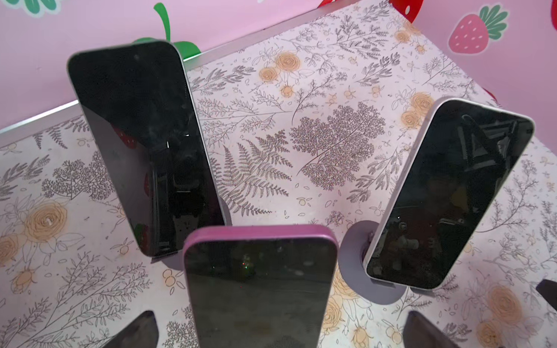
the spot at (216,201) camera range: 8.2 inches
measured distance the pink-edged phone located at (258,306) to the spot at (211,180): 4.2 inches
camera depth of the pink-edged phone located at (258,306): 5.0 inches
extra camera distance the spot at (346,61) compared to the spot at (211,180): 8.2 inches
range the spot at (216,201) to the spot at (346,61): 12.8 inches
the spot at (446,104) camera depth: 6.4 inches
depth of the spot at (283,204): 11.9 inches
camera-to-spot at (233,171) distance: 12.4 inches
